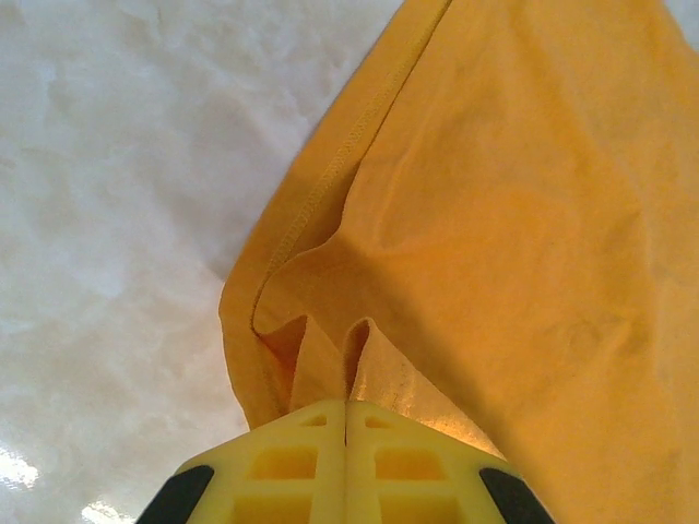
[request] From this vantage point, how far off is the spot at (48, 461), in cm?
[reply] Somewhere near 16.5 cm.
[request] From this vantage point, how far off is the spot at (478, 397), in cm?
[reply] Somewhere near 24.1 cm.
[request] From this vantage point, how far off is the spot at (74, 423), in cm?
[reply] Somewhere near 16.9 cm.
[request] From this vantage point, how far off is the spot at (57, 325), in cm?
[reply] Somewhere near 16.8 cm.
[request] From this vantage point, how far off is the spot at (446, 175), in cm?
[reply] Somewhere near 24.1 cm.
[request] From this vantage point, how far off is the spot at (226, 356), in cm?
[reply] Somewhere near 19.2 cm.
